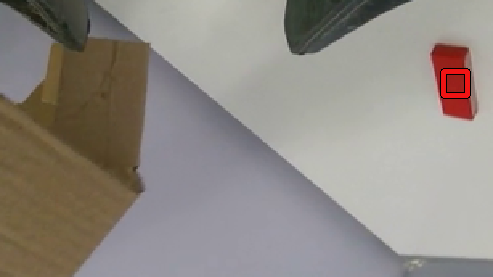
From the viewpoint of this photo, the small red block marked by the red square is 18.2 inches away.
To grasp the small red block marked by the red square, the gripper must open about 1.2 inches.
